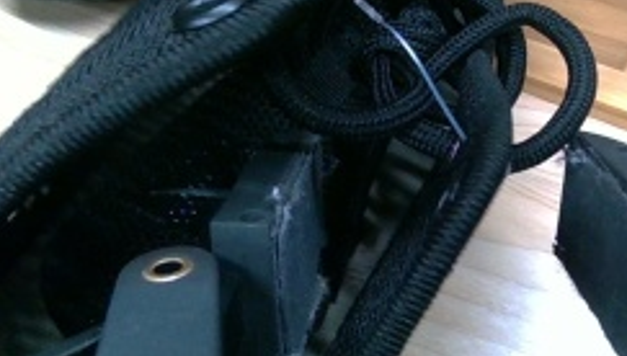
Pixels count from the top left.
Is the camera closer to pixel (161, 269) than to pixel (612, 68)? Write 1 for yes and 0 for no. 1
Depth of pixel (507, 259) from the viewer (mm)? 184 mm.
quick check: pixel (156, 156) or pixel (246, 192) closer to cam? Pixel (246, 192).
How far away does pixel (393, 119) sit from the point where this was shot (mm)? 102 mm.
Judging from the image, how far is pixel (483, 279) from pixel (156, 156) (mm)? 118 mm.
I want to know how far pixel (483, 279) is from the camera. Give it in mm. 181 mm.
